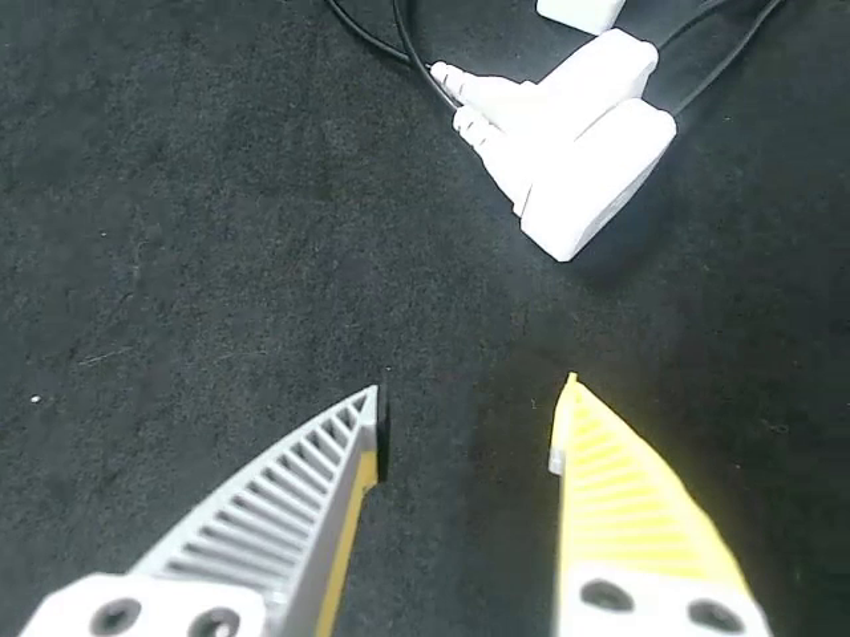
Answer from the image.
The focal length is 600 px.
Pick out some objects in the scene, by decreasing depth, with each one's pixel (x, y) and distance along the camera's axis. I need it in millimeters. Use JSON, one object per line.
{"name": "black cable", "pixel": [380, 45], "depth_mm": 228}
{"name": "black cable", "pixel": [707, 81], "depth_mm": 214}
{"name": "white power adapter", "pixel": [569, 149], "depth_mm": 186}

